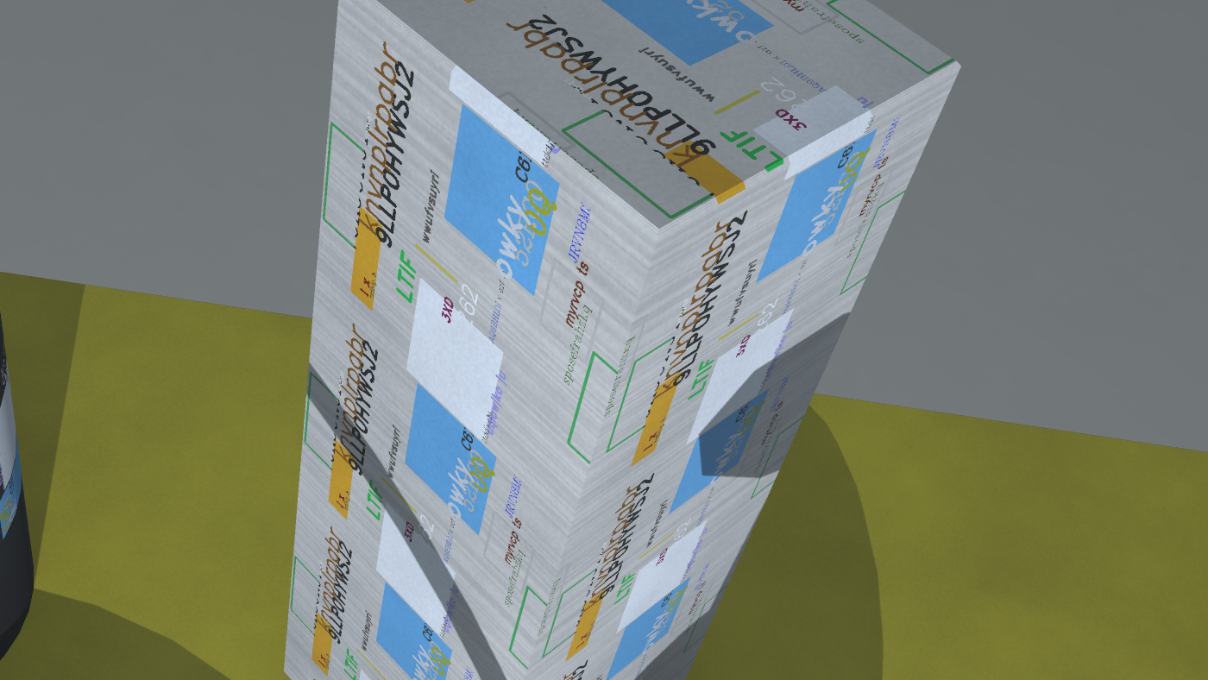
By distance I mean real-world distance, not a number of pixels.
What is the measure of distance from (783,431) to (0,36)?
4.792 ft

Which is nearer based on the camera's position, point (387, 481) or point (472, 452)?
point (472, 452)

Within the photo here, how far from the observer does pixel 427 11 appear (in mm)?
224

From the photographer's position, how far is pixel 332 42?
1.663 m

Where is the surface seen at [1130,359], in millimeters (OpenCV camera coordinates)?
(548, 20, 1562)

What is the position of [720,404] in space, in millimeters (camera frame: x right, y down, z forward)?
(20, 11, 263)

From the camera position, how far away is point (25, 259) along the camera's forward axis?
1358mm

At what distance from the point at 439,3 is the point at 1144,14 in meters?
2.027

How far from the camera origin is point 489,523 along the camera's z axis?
265mm

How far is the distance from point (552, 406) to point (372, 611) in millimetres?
102

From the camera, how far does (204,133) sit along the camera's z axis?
1520mm

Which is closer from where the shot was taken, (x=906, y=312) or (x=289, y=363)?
(x=289, y=363)

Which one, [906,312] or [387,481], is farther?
[906,312]

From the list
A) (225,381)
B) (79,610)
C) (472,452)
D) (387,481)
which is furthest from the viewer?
(225,381)

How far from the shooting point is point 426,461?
0.271 metres

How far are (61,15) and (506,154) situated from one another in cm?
153.1

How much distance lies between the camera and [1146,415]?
150.8 centimetres

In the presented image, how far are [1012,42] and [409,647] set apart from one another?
5.855ft

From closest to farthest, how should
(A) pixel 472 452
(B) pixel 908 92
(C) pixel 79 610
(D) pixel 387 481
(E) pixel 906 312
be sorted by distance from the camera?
(B) pixel 908 92, (A) pixel 472 452, (D) pixel 387 481, (C) pixel 79 610, (E) pixel 906 312

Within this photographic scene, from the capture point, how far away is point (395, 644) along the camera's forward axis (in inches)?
12.40

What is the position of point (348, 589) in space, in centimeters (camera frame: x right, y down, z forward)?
(-5.5, 5.3, 32.0)

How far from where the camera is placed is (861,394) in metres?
1.449

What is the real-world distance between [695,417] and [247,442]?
19.5cm
